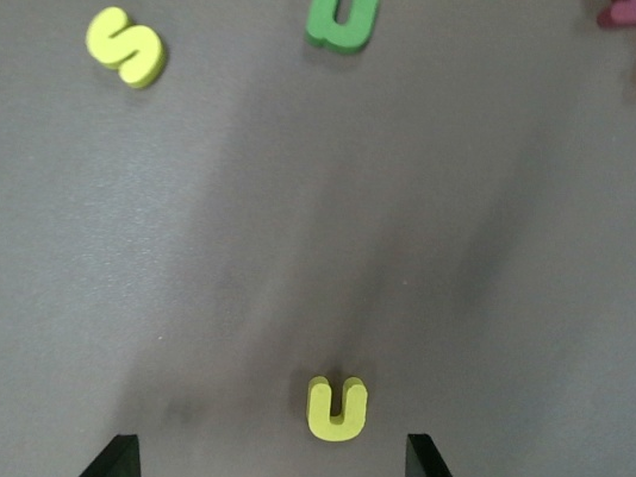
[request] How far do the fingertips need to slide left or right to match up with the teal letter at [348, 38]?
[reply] 2.7 cm to the right
